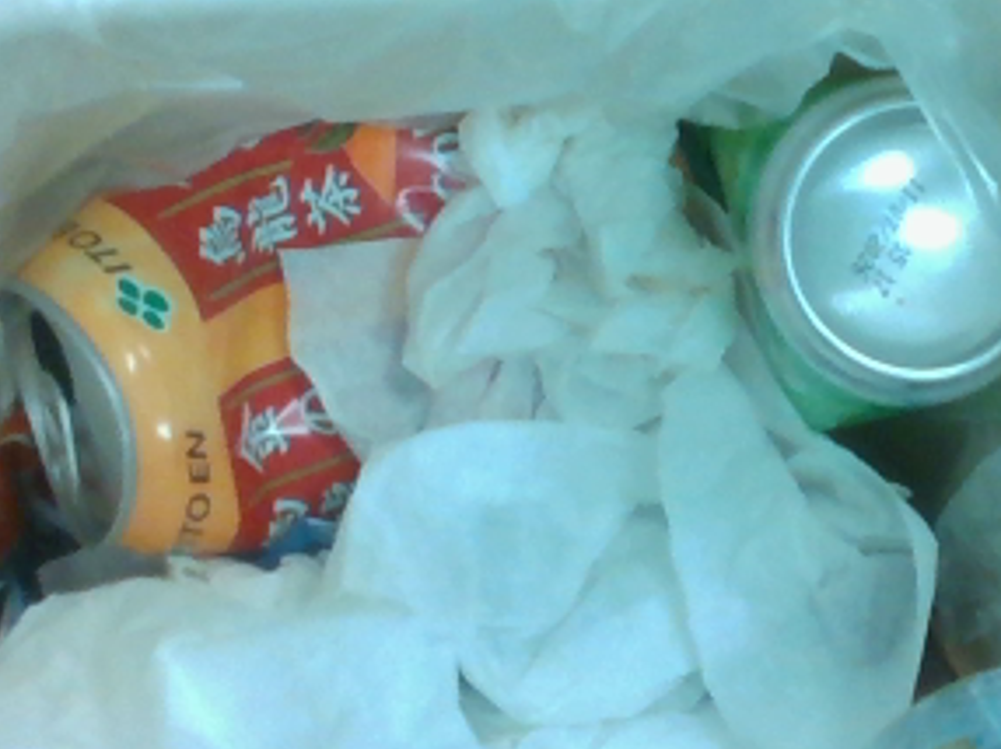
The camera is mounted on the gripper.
<question>If a spotlight sweeping sideways lit the green can at (890, 271) first and then the orange can at (176, 351), which way was it moving, right or left?</question>
<answer>left</answer>
<question>If the photo were cut along a vertical line running between the green can at (890, 271) and the orange can at (176, 351), which piece would hold the orange can at (176, 351), the left or right one?</question>
<answer>left</answer>
